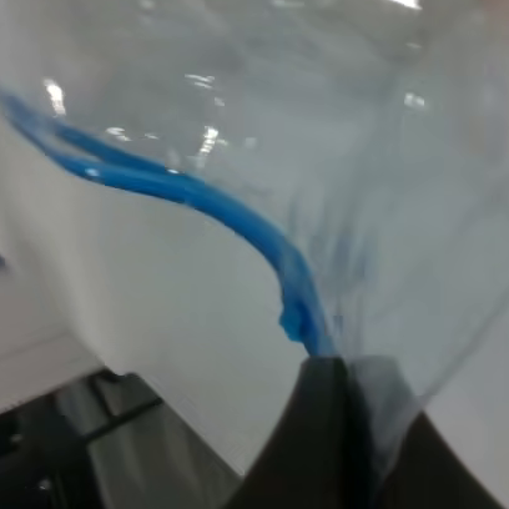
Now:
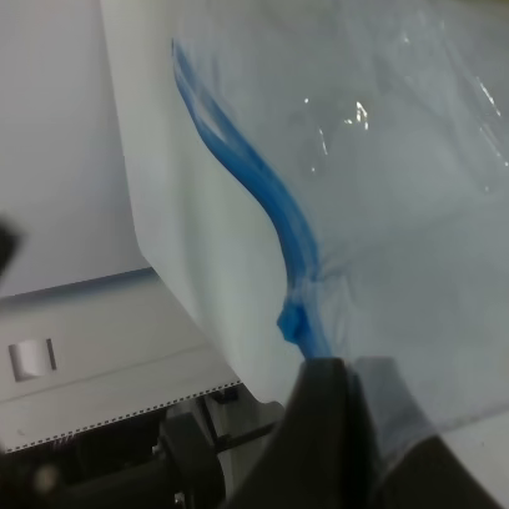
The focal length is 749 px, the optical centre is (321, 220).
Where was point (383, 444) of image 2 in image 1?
on the gripper
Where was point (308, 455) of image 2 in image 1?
on the gripper
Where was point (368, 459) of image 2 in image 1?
on the gripper
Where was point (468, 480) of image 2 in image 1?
on the gripper
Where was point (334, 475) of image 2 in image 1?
on the gripper
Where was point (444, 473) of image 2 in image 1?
on the gripper
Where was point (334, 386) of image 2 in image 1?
on the gripper
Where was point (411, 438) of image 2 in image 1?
on the gripper
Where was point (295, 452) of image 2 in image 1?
on the gripper
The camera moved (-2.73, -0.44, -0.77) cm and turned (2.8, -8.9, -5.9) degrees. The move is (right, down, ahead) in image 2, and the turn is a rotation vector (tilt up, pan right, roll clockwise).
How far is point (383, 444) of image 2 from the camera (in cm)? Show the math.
Same point in image 1: it moves with the camera, so can't triangulate
Estimated depth ~ 9.0 cm
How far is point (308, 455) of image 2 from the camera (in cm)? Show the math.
Same point in image 1: it moves with the camera, so can't triangulate
Estimated depth ~ 8.8 cm
